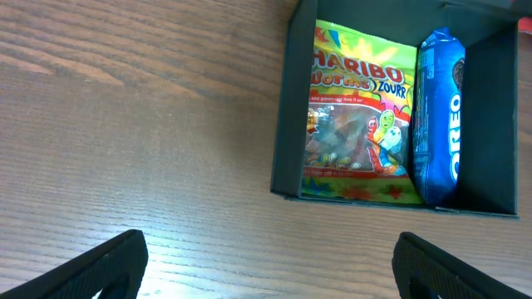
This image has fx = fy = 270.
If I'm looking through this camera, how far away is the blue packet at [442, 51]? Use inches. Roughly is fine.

about 11 inches

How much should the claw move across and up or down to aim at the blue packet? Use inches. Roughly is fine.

right: 7 inches, up: 2 inches

